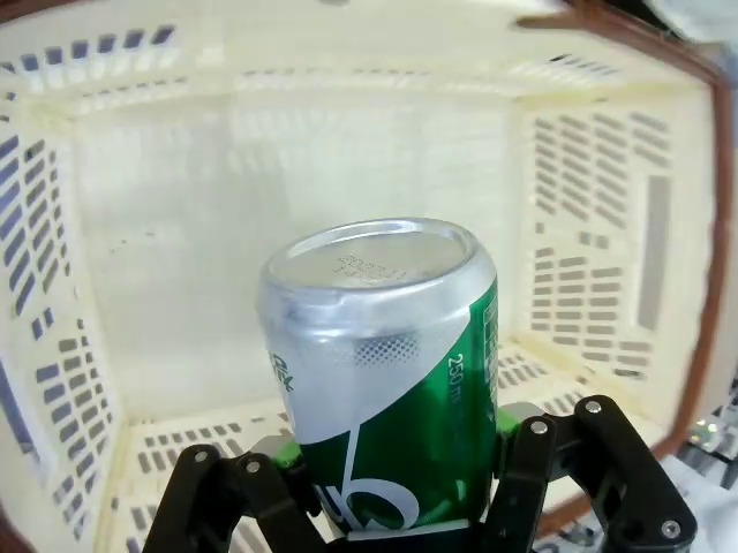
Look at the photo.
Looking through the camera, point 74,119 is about 220 millimetres away.
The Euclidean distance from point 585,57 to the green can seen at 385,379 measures 185 millimetres.
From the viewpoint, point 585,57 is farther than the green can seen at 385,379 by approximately 80 millimetres.
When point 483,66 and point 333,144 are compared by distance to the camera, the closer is point 483,66.
